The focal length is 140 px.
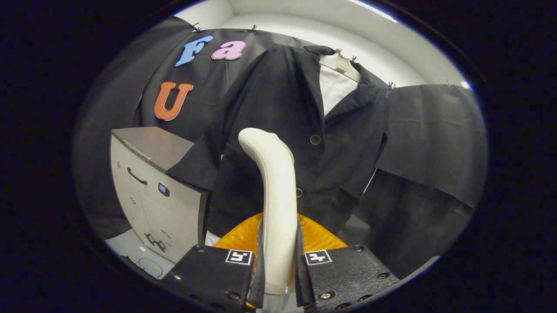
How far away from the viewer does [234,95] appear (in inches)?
10.48

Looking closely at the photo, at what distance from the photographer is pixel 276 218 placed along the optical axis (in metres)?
0.10

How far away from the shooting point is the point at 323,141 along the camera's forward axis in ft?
0.84

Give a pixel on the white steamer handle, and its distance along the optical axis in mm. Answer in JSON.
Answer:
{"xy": [274, 204], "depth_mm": 110}

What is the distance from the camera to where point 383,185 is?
27.80 inches

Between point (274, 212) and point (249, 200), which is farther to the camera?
point (249, 200)

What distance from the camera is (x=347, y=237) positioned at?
0.77 metres

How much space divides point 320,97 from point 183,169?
32.8 centimetres

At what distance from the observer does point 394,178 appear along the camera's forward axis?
631 millimetres

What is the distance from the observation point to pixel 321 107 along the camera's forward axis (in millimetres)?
239

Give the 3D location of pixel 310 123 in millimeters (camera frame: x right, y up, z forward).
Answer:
(52, 75, 254)

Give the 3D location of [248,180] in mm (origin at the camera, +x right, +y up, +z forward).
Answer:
(-62, -45, 245)

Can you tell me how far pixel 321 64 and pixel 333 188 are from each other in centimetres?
35.3

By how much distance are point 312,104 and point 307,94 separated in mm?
28

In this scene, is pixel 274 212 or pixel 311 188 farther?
pixel 311 188

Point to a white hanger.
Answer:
[341,64]

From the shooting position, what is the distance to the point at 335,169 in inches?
10.65

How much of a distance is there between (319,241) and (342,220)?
25.2 cm

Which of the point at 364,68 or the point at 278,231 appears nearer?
the point at 278,231

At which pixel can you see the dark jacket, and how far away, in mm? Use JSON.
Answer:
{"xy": [300, 130], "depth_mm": 255}
